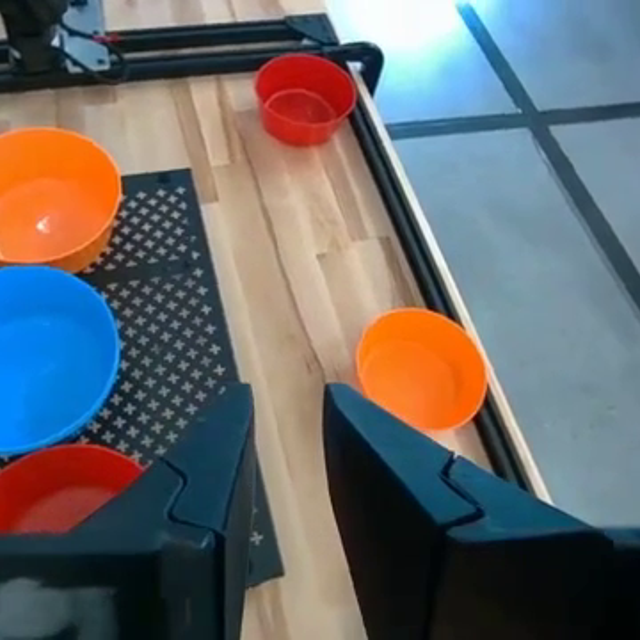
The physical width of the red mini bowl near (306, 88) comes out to twelve centimetres.
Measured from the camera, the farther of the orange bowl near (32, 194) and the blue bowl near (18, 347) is the orange bowl.
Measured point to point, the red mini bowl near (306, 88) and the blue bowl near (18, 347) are fifty-one centimetres apart.
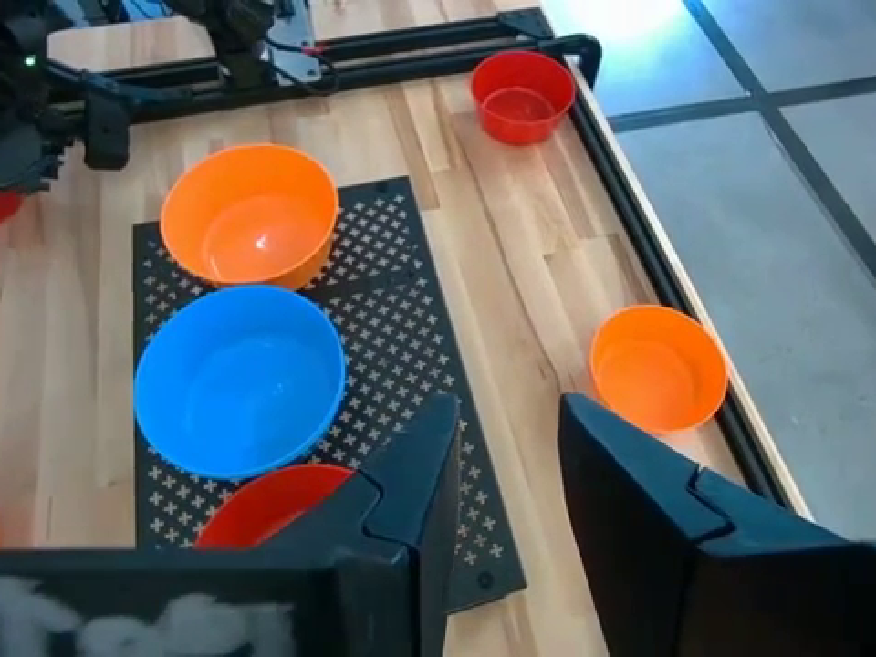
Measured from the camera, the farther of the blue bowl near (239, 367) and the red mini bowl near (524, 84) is the red mini bowl.
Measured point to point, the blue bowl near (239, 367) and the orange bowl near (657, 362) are thirty-seven centimetres apart.
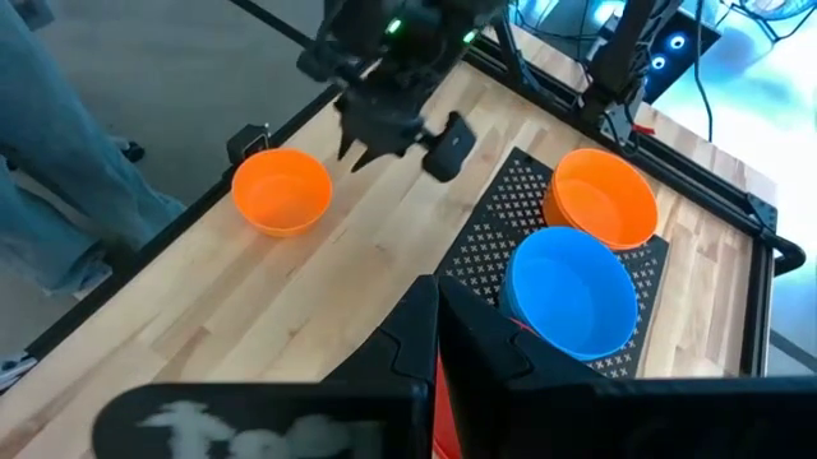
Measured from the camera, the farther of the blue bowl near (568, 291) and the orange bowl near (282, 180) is the orange bowl.
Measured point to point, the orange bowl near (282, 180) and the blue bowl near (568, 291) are thirty-eight centimetres apart.
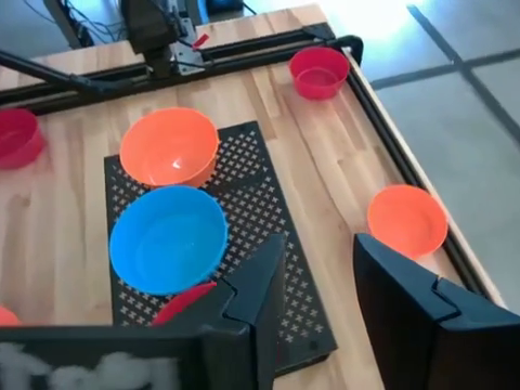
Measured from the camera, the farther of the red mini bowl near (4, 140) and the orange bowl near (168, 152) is the red mini bowl.
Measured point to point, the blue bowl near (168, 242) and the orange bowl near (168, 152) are fourteen centimetres apart.
